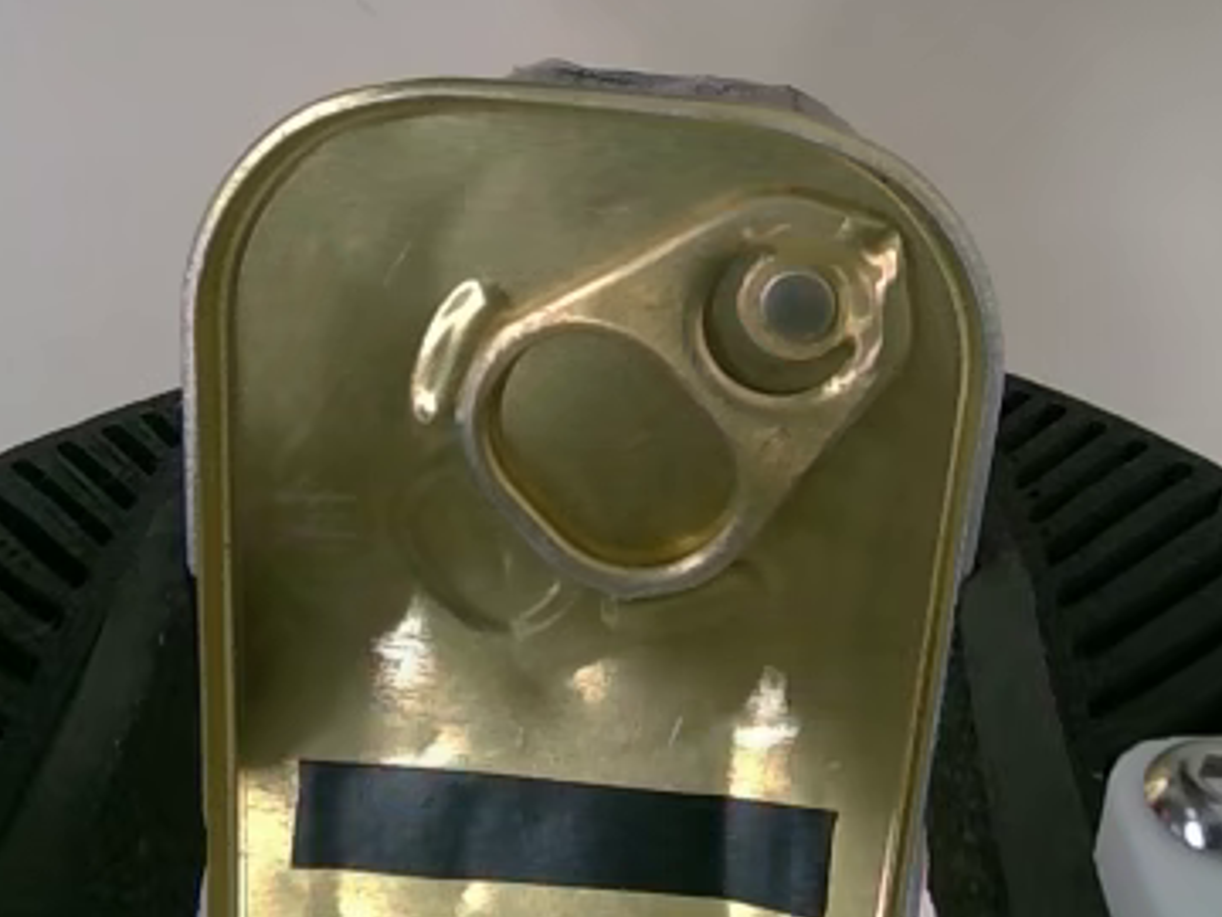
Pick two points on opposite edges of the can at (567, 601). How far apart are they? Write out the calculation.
Real size ~ 5.2 cm
Edges: (201, 601), (952, 601)
Size in pixels = 952 - 201 = 751 px
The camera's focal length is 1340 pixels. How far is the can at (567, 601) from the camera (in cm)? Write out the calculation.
Distance from the camera = focal length * real size / size in pixels = 1340 * 5.2 / 751 = 9.3 cm
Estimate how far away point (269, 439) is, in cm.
9.3
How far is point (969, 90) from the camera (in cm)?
20.7
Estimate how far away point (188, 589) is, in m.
0.093
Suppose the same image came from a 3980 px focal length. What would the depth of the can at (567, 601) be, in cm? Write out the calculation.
Distance from the camera = focal length * real size / size in pixels = 3980 * 5.2 / 751 = 27.6 cm
